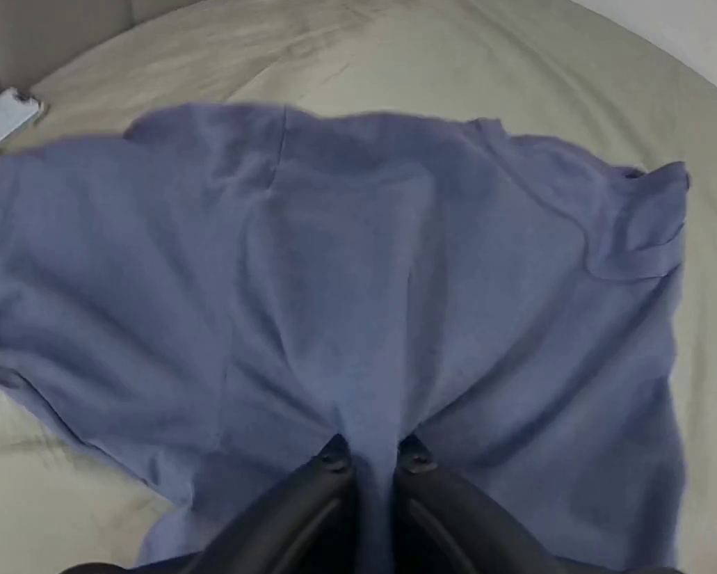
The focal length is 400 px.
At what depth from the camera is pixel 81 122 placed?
216mm

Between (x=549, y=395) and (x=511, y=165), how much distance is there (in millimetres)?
137

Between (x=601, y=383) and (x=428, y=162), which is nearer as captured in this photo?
(x=601, y=383)

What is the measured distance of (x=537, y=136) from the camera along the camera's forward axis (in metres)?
0.267

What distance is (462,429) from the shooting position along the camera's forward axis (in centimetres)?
13.5

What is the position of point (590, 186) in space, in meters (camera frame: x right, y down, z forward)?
(0.149, -0.064, 0.221)

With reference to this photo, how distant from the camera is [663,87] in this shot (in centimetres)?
44.0

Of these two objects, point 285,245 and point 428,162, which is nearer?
point 285,245

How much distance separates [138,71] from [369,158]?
219 millimetres

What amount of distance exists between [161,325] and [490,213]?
0.525 ft

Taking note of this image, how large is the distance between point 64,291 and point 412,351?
14.9 cm

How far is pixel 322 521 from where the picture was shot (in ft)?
0.238

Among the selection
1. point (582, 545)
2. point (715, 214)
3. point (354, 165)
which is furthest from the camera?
point (715, 214)

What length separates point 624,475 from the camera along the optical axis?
135mm

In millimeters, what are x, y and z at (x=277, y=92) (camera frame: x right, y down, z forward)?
(-58, -137, 253)

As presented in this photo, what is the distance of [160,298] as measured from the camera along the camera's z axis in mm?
147

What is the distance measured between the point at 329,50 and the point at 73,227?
0.825 ft

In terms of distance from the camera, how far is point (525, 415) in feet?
0.463

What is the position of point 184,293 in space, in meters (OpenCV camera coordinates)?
(-0.069, 0.003, 0.148)

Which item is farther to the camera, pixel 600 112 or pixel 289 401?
pixel 600 112

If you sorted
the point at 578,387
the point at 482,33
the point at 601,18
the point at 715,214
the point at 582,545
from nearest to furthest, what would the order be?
the point at 582,545
the point at 578,387
the point at 715,214
the point at 482,33
the point at 601,18

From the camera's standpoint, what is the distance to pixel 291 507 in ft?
0.243

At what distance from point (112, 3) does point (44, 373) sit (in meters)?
0.360
